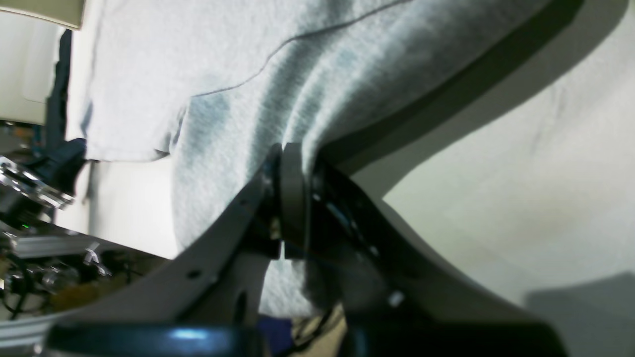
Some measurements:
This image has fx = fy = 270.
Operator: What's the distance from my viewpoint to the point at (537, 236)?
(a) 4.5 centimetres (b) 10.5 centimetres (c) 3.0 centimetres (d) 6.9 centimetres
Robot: (d)
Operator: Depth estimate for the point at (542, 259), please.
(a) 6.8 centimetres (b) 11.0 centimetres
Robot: (a)
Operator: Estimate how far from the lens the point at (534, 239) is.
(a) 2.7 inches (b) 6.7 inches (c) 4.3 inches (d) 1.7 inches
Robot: (a)
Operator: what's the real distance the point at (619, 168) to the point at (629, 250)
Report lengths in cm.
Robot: 1.8 centimetres.
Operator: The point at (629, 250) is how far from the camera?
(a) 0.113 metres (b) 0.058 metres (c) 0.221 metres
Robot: (b)
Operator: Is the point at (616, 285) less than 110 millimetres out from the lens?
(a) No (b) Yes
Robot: (b)
